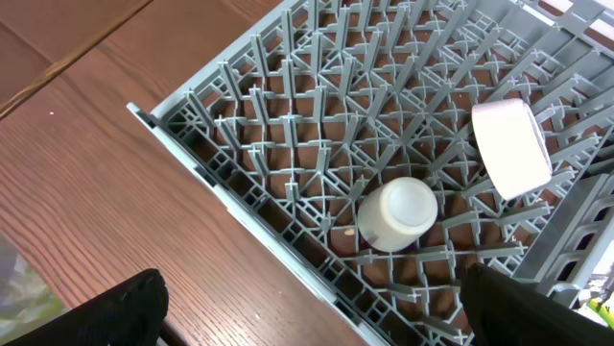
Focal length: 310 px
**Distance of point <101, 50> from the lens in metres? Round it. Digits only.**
0.48

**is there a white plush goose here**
No

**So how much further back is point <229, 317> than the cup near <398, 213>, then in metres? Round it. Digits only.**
0.07

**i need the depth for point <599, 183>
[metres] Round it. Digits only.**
0.37

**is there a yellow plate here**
No

